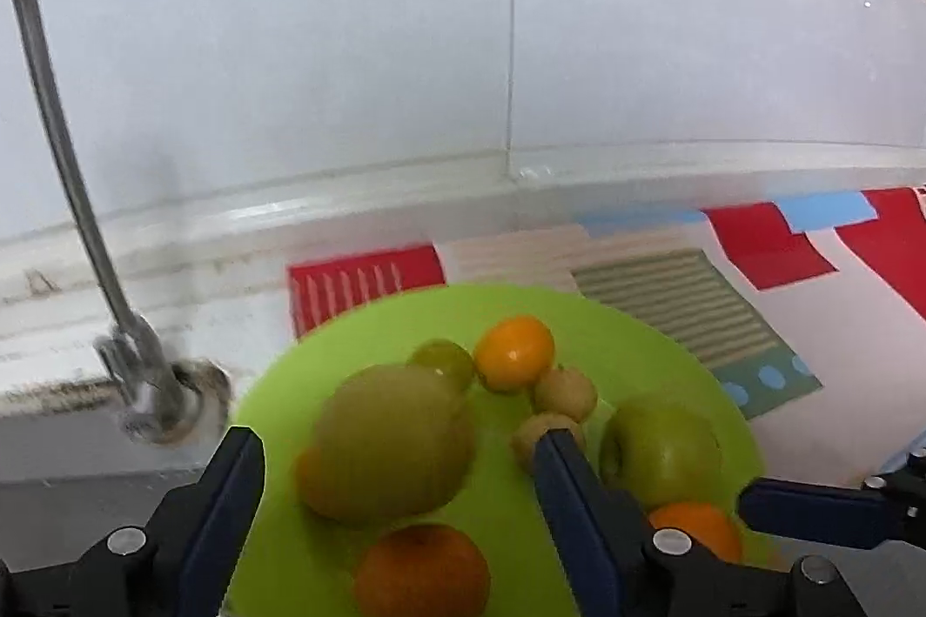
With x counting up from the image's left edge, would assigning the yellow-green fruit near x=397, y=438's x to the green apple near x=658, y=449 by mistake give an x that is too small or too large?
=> too small
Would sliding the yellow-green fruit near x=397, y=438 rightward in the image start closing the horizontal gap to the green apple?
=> yes
